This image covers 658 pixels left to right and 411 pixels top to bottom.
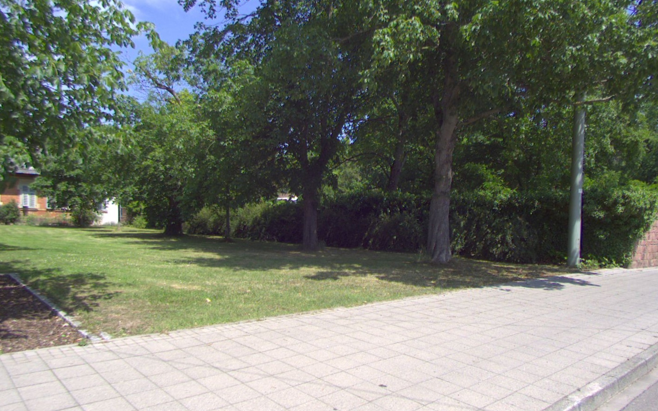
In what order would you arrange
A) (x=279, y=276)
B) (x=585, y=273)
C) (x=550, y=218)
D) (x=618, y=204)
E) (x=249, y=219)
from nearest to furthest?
(x=279, y=276) → (x=585, y=273) → (x=618, y=204) → (x=550, y=218) → (x=249, y=219)

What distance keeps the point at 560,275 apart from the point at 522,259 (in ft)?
13.0

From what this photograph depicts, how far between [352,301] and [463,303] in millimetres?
1834

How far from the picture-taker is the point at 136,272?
9.40 m

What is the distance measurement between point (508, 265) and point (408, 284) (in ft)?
19.2

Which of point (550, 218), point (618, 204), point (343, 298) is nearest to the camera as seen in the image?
point (343, 298)

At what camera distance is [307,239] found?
17.8 metres

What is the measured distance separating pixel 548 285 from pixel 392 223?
30.8 feet

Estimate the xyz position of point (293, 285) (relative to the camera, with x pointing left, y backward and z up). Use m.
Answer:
(0.67, -8.64, -1.45)

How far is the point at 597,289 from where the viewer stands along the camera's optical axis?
9.92 meters

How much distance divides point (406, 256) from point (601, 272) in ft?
18.9

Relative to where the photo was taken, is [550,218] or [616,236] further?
[550,218]

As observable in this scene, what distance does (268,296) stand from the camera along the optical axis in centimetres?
748

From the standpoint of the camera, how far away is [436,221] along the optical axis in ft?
44.9

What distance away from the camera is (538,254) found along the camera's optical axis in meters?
15.6

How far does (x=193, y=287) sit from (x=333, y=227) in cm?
1427

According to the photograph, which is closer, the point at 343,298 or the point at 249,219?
the point at 343,298

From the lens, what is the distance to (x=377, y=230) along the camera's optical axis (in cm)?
2014

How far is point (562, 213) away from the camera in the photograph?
51.9 feet

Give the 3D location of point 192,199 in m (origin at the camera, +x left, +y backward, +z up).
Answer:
(6.38, -21.39, 0.26)

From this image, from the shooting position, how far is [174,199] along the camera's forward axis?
21.2m

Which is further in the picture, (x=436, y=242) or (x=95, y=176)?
(x=95, y=176)

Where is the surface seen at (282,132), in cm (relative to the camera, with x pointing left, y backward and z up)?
(155, -1533, 231)
